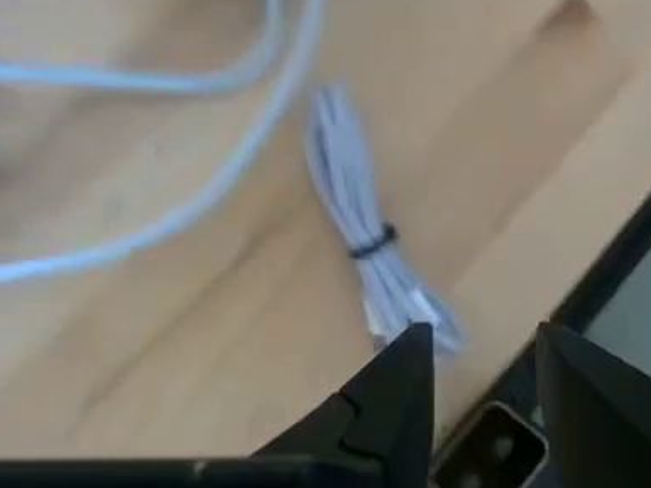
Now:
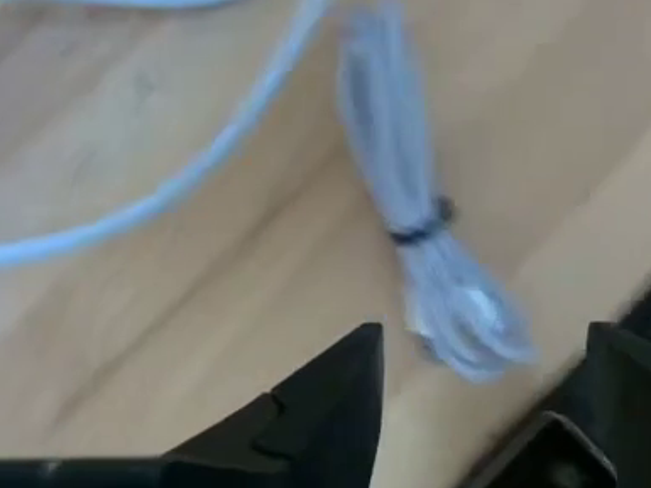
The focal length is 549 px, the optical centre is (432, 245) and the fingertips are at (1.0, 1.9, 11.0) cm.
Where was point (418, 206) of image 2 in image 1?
[369, 229]
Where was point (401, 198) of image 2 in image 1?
[356, 222]
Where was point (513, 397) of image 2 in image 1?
[460, 389]
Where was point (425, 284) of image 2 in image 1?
[377, 291]
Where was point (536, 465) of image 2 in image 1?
[481, 442]
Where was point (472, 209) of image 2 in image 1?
[410, 231]
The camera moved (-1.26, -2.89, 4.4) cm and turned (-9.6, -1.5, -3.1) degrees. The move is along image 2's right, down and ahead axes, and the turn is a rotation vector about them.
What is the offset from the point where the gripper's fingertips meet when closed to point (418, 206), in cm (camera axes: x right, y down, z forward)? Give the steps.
Match in image 1: (369, 229)
Lens distortion: small
Without the rotation = (369, 229) rotated by (9.6, 1.5, 3.1) degrees = (386, 133)
Disparity in y = 133 - 206 = -73 px
Pixels from centre = 133 - 245 = -112 px
Depth = (focal length * move down - pixels from centre * move ahead) / disparity = (549 * (-2.89) - (-112) * 4.4) / (-73) = (-1586.61 - (-492.8)) / (-73) = -1093.81 / (-73) = 15.0 cm
Right of the camera = (x - centre x) * depth / focal length = (418 - 432) * 15.0 / 549 = -0.4 cm
Down from the camera = (y - centre y) * depth / focal length = (206 - 245) * 15.0 / 549 = -1.1 cm
Offset = (right, down, depth) - fingertips = (-0.4, -1.1, 15.0) - (1.0, 1.9, 11.0) = (-1.4, -3.0, 4.0) cm
Is that point where the fingertips would close? no
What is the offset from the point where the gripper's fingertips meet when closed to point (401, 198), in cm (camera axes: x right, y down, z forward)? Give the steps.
Match in image 1: (356, 222)
Lens distortion: small
Without the rotation = (356, 222) rotated by (9.6, 1.5, 3.1) degrees = (373, 125)
Disparity in y = 125 - 198 = -73 px
Pixels from centre = 125 - 245 = -120 px
Depth = (focal length * move down - pixels from centre * move ahead) / disparity = (549 * (-2.89) - (-120) * 4.4) / (-73) = (-1586.61 - (-528)) / (-73) = -1058.61 / (-73) = 14.5 cm
Right of the camera = (x - centre x) * depth / focal length = (401 - 432) * 14.5 / 549 = -0.8 cm
Down from the camera = (y - centre y) * depth / focal length = (198 - 245) * 14.5 / 549 = -1.2 cm
Offset = (right, down, depth) - fingertips = (-0.8, -1.2, 14.5) - (1.0, 1.9, 11.0) = (-1.8, -3.1, 3.5) cm
Is that point where the fingertips would close? no
